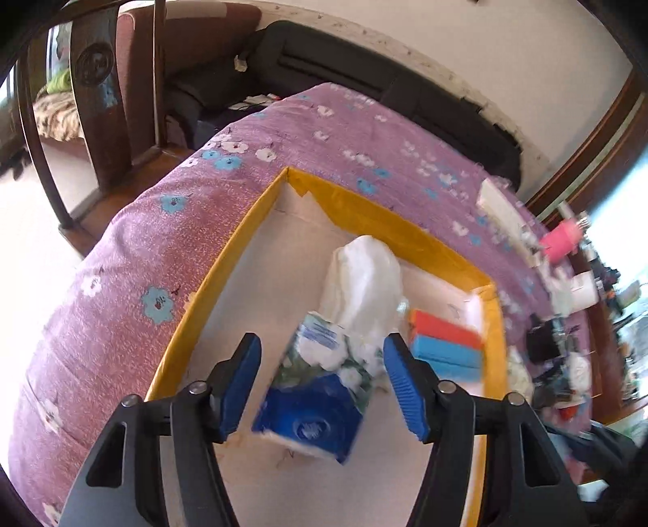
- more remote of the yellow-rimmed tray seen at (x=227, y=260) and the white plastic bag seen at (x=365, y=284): the white plastic bag
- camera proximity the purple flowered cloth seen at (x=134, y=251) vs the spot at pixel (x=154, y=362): the spot at pixel (x=154, y=362)
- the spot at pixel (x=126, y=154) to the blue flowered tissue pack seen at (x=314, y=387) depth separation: 32.3 cm
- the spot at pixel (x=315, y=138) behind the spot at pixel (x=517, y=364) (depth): 9.7 cm
